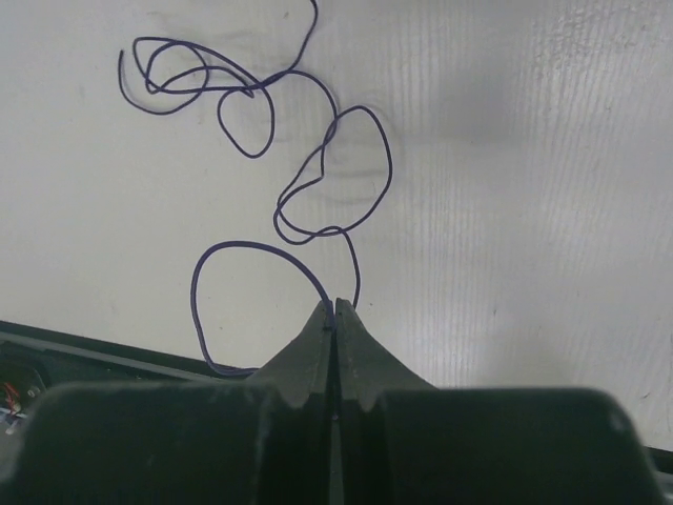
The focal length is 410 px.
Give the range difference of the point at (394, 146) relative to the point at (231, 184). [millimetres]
-45 millimetres
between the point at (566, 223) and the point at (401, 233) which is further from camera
The point at (401, 233)
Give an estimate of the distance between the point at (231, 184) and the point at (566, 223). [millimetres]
203 millimetres
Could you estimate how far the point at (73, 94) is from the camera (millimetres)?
282 millimetres
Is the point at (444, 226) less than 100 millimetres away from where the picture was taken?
No
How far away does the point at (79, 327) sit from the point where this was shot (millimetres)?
407 millimetres
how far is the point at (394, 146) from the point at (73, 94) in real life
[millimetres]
228 millimetres
